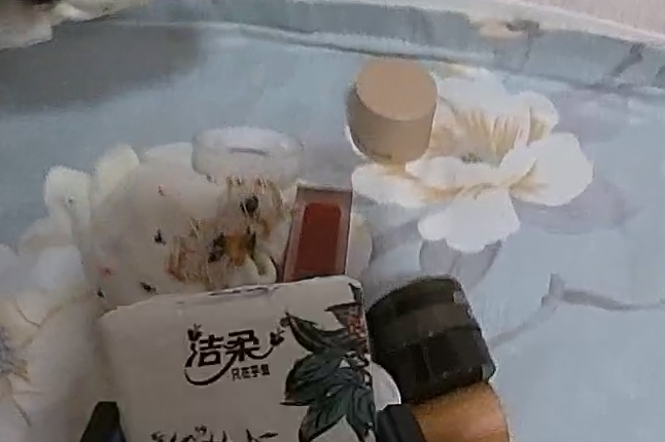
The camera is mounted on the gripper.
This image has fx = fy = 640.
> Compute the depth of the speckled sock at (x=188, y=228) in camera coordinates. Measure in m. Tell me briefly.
The speckled sock at (x=188, y=228) sits about 0.207 m away.
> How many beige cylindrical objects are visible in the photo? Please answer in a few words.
One beige cylinder.
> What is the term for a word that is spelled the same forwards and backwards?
Such a word is called a palindrome.
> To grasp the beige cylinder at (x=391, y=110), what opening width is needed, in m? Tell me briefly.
About 0.036 m across.
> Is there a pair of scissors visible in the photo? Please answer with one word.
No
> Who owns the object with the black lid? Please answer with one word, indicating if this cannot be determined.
Unknown
